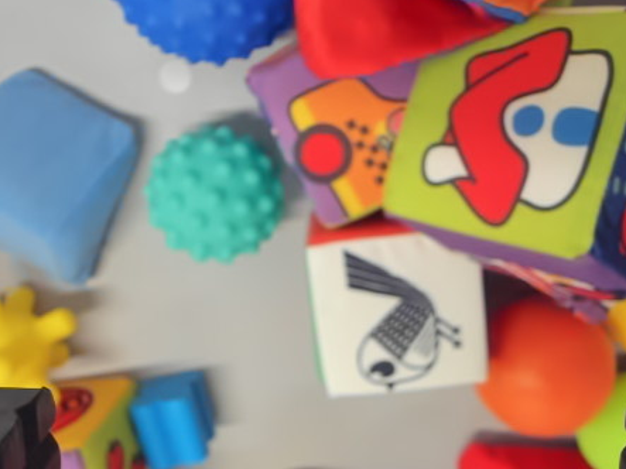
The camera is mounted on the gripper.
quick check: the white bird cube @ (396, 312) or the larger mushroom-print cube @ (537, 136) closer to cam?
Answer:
larger mushroom-print cube
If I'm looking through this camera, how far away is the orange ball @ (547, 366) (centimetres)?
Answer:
34.0
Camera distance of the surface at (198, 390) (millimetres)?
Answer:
418
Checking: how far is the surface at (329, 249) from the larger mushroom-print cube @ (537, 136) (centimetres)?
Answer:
12.4
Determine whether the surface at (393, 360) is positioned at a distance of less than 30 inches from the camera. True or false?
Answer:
True
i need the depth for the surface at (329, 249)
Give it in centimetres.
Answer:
32.0
